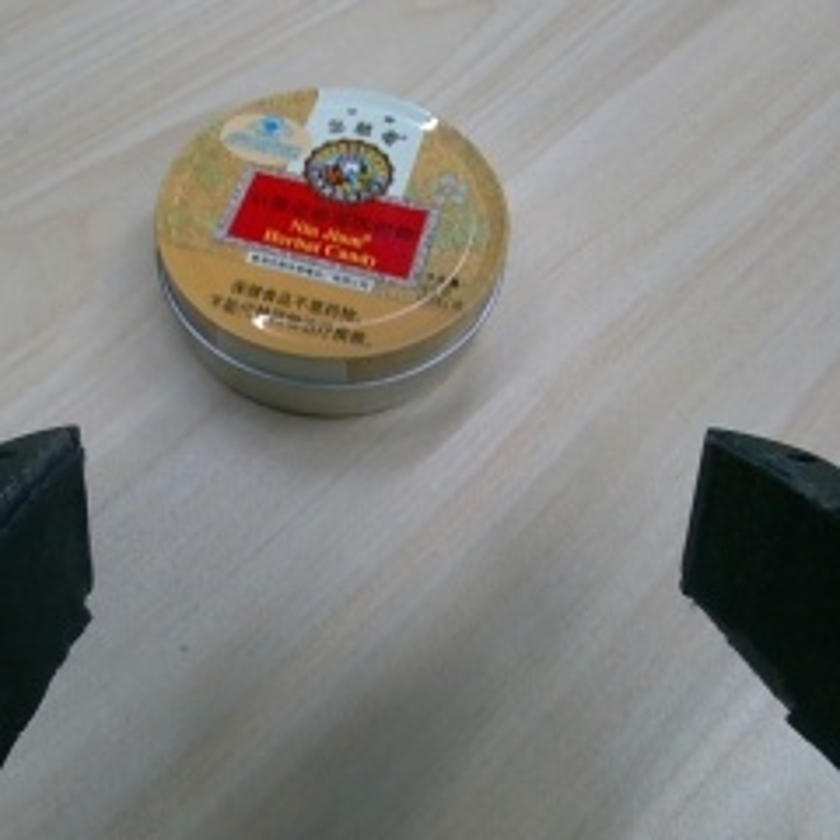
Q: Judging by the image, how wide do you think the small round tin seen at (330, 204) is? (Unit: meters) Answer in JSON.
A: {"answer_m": 0.066}
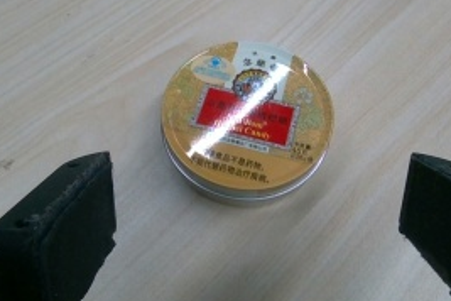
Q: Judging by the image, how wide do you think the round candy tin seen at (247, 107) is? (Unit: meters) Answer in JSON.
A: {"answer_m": 0.067}
